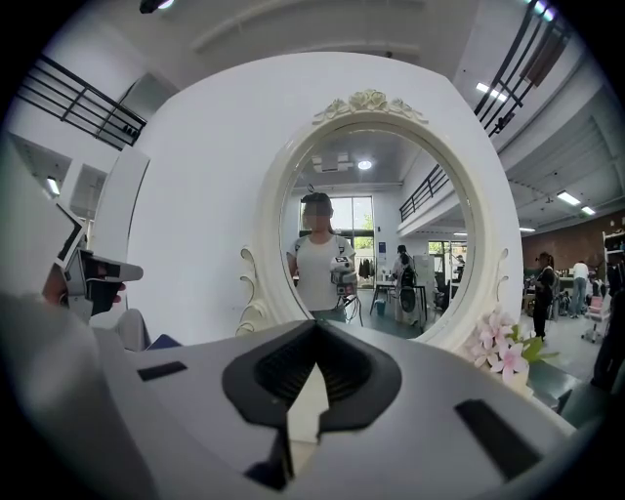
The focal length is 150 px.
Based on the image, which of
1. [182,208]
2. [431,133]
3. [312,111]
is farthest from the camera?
[182,208]

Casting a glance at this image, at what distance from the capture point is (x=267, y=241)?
11.76 inches

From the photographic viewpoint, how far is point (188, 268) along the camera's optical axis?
0.40 meters

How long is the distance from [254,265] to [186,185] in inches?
19.46

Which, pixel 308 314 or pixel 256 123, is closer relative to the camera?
pixel 308 314

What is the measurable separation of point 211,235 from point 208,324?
276 millimetres

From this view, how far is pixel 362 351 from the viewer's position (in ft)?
0.21

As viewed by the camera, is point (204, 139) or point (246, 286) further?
point (204, 139)

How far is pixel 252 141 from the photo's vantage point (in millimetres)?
402

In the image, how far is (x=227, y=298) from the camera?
363 mm

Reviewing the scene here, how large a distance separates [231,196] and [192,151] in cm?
40.5

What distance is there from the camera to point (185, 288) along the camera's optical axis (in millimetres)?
398

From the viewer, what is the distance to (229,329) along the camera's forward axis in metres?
0.35

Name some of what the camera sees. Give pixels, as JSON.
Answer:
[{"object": "mirror", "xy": [361, 244]}, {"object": "flowers", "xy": [498, 353]}]

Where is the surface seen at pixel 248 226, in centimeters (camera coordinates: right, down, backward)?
(-17.6, -6.0, -36.8)

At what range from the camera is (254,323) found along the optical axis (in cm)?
29.9

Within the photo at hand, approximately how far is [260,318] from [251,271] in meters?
0.10

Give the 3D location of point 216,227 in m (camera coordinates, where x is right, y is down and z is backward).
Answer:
(-0.295, -0.065, -0.391)
